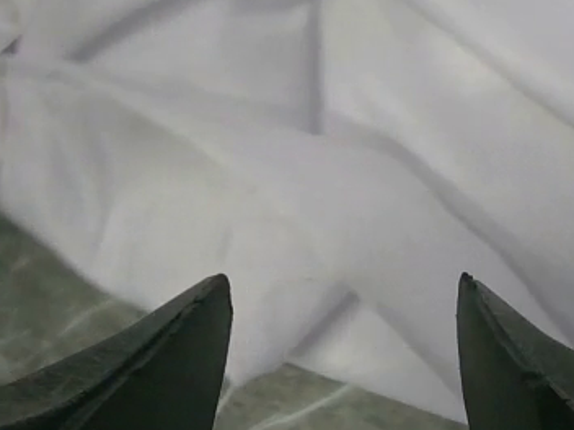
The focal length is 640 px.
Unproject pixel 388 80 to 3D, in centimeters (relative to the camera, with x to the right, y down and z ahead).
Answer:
(3.8, -5.0, 23.5)

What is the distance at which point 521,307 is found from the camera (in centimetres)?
23.2

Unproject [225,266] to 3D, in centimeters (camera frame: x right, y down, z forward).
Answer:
(-2.1, 1.8, 23.0)

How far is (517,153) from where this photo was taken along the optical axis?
0.22 metres

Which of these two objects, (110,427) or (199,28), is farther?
(199,28)

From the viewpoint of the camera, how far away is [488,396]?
0.342 ft

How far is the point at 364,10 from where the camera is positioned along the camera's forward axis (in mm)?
235

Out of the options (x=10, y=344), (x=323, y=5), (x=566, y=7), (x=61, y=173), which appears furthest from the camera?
(x=10, y=344)

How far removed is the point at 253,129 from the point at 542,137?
0.10 meters

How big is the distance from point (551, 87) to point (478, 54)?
0.03m

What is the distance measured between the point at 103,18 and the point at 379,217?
11.8 cm

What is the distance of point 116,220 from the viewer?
0.813 feet

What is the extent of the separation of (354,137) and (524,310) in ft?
0.30

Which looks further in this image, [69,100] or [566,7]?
[69,100]

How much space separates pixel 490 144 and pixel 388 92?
42 millimetres

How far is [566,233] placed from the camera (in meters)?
0.22

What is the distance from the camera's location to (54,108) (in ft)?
0.85

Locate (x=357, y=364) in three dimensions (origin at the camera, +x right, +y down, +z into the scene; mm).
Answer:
(29, 60, 256)

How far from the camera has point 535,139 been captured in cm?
22.2

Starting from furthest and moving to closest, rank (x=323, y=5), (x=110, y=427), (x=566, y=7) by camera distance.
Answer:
(x=323, y=5), (x=566, y=7), (x=110, y=427)

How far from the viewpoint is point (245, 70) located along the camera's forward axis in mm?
230

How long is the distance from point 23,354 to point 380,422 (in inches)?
6.63
